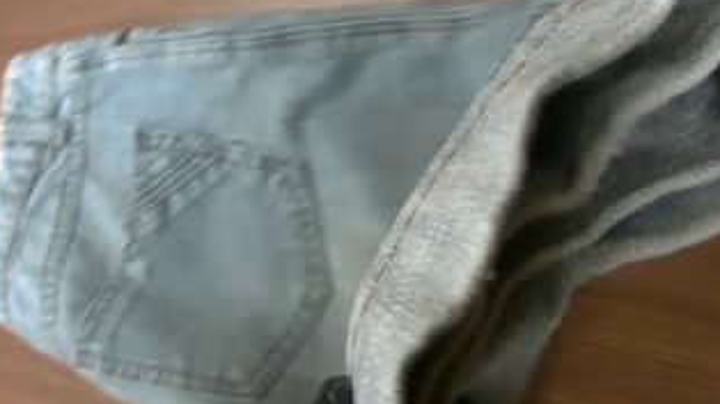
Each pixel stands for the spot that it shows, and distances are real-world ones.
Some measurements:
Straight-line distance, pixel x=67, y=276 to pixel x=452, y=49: 0.23m.
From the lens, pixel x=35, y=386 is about 0.50m away.
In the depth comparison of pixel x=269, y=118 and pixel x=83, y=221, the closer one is pixel x=269, y=118.
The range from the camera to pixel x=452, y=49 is 0.30m.
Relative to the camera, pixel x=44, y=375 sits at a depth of 0.49m.
